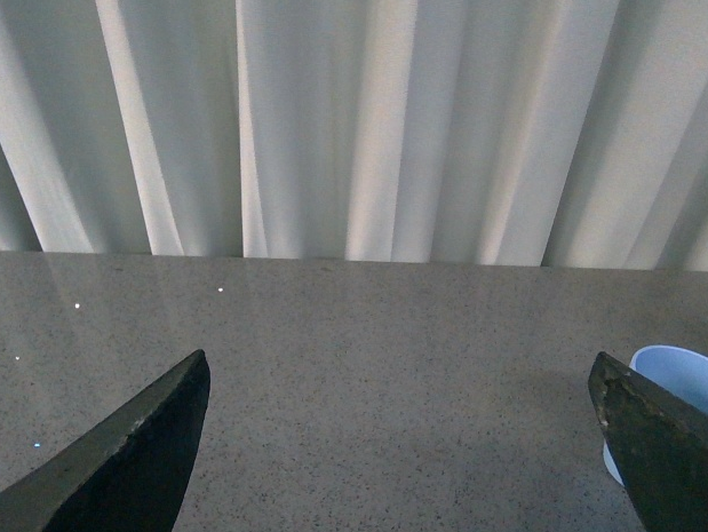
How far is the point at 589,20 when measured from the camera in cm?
46.8

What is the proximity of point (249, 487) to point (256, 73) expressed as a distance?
16.13 inches

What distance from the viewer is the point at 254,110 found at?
51.9cm

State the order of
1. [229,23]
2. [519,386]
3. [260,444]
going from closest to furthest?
[260,444]
[519,386]
[229,23]

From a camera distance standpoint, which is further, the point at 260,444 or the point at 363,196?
the point at 363,196

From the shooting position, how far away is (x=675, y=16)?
473mm

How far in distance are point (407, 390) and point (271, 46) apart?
38.7cm

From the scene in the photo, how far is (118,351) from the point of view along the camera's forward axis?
18.79 inches

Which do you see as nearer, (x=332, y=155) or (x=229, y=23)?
(x=229, y=23)

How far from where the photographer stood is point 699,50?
1.582ft

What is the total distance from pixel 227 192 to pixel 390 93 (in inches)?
10.36

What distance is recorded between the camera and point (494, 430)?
0.406m

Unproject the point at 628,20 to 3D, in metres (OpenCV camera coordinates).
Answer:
(0.294, -0.263, 0.489)

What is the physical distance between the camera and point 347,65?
531 mm

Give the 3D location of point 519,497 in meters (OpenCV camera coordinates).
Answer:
(0.129, 0.180, 0.351)

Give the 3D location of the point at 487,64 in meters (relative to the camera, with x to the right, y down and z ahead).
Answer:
(0.153, -0.230, 0.521)

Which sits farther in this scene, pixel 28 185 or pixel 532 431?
pixel 28 185

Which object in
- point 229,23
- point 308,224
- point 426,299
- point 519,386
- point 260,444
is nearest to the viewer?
point 260,444

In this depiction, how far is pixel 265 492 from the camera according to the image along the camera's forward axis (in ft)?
1.142

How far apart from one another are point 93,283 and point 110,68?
26.4 cm

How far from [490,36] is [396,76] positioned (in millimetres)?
112

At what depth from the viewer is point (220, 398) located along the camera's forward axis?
42.6cm

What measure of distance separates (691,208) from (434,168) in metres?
0.360
